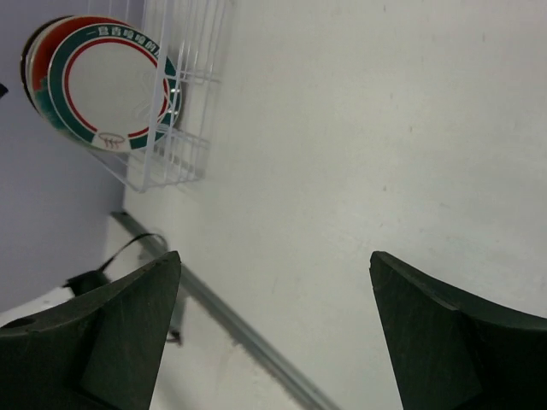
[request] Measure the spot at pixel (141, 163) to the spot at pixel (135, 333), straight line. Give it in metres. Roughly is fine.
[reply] 0.70 metres
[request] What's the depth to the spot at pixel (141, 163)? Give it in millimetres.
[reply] 742 millimetres
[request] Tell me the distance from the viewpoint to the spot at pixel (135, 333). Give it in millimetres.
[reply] 102 millimetres
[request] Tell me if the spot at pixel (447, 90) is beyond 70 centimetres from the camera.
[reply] no
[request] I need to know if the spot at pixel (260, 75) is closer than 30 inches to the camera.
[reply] yes
